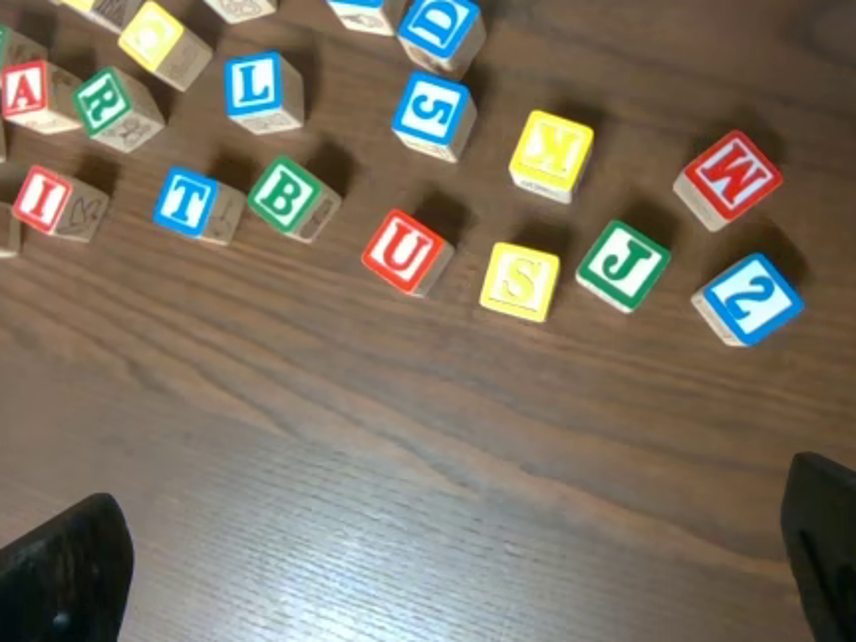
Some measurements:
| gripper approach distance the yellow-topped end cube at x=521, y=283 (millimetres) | 192 |
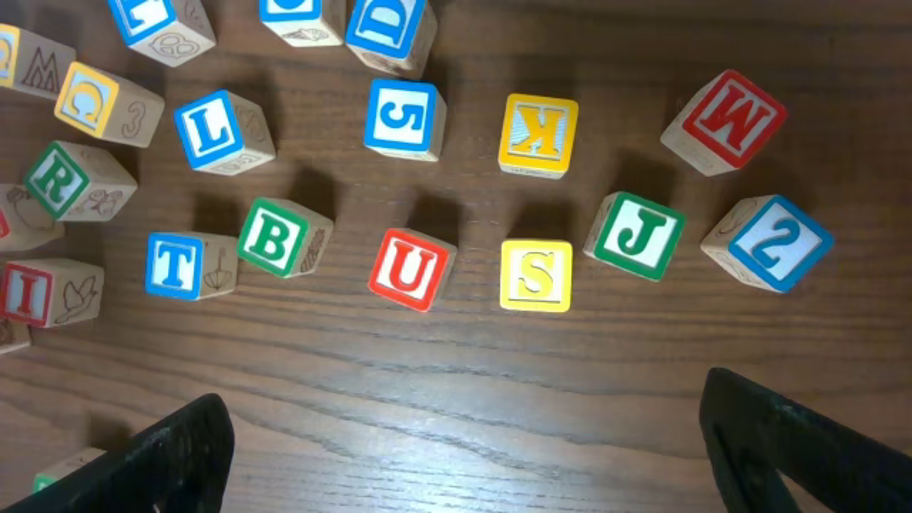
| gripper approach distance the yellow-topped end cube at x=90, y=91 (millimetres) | 165 |
